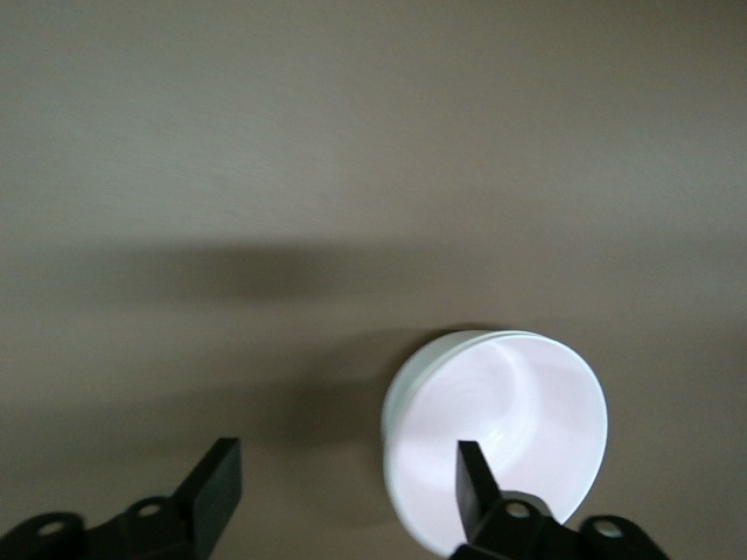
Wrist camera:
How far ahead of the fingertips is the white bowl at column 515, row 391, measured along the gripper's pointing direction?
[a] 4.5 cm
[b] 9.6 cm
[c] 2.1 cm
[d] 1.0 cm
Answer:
[b] 9.6 cm
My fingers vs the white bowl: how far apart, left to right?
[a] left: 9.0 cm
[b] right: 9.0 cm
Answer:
[b] right: 9.0 cm
